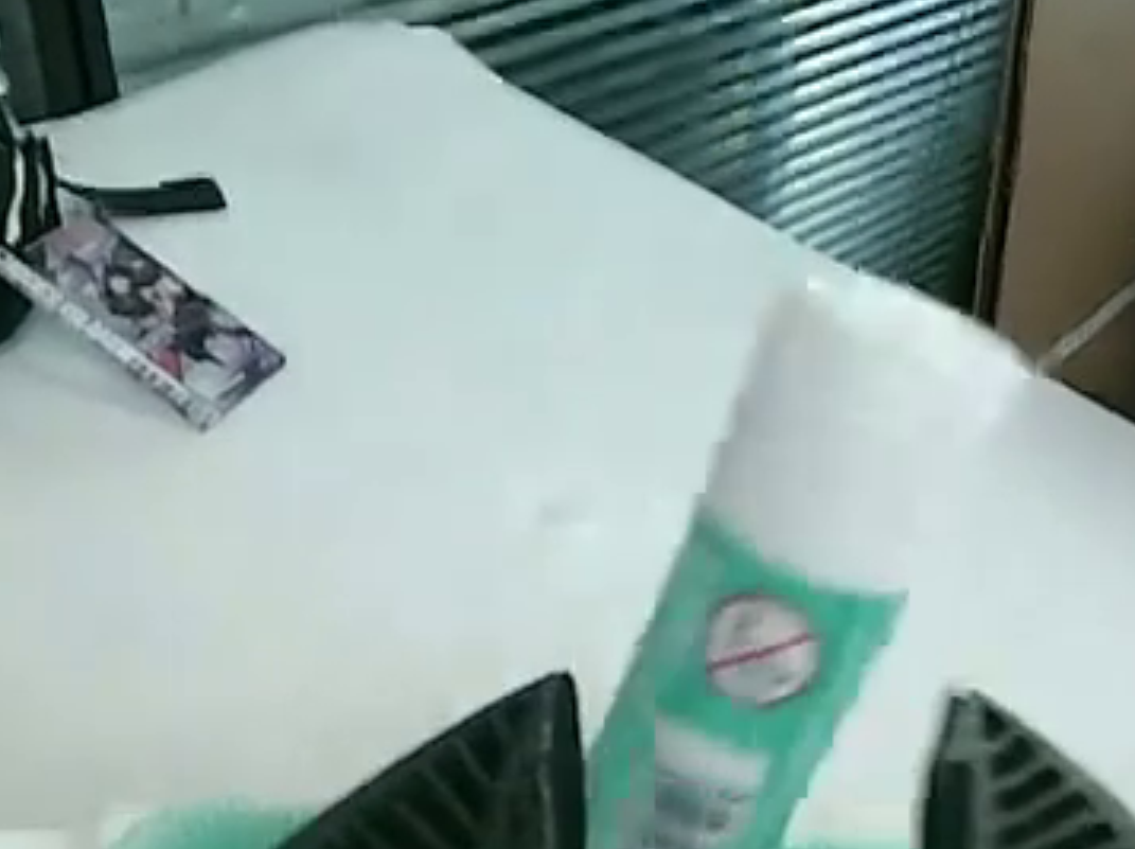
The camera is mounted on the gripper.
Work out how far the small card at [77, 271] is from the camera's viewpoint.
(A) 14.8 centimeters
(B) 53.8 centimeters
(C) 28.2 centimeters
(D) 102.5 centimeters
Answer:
(B)
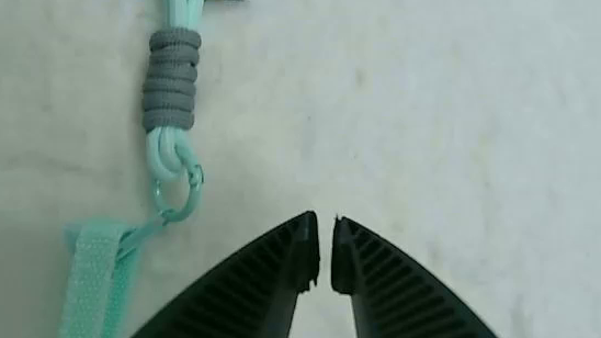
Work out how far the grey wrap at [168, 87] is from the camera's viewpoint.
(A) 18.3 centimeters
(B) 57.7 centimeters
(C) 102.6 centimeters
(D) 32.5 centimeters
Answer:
(A)
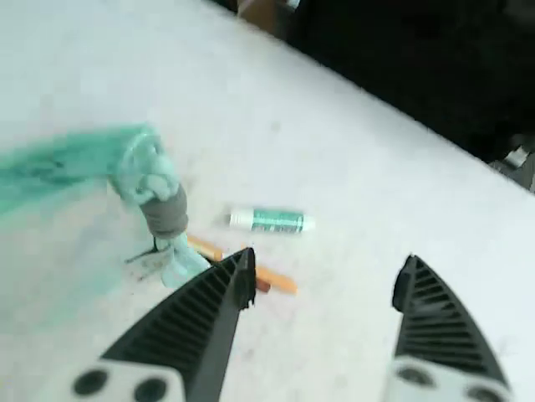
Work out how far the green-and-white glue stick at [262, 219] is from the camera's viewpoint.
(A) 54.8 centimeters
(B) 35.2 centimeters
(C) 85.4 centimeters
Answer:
(B)
